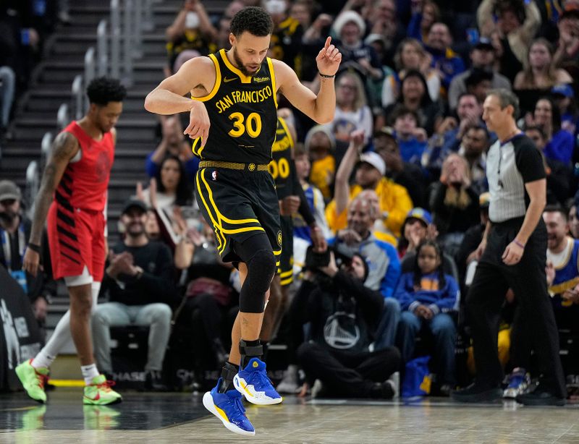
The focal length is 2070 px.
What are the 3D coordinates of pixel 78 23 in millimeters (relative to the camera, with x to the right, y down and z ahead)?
(-3215, -3027, 31545)

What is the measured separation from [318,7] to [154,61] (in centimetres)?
251

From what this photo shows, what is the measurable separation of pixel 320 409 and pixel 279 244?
10.5 ft

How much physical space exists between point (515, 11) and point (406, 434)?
14920mm

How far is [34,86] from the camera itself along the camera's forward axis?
96.4ft

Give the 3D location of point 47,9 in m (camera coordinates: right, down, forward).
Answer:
(-3.57, -3.13, 30.54)

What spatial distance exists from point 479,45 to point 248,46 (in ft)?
43.8

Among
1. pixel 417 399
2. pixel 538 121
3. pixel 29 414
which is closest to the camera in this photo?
pixel 29 414

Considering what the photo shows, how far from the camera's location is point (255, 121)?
12.2 meters

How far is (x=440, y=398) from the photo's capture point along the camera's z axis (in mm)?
17810

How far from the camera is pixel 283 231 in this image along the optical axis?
15865mm

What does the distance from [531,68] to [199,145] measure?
12.3m

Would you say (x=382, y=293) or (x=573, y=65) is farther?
(x=573, y=65)

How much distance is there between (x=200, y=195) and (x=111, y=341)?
7.91 meters

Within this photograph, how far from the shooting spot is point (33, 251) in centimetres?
1582

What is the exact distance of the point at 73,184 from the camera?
53.4ft

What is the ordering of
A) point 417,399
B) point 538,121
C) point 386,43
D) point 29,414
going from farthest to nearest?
point 386,43, point 538,121, point 417,399, point 29,414

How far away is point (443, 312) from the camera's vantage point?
18.7m

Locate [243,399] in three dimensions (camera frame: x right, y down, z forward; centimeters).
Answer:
(-37, 143, 1665)

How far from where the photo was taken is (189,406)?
15.9 meters

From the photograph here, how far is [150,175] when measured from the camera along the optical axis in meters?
23.5

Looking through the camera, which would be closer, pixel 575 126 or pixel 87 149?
pixel 87 149
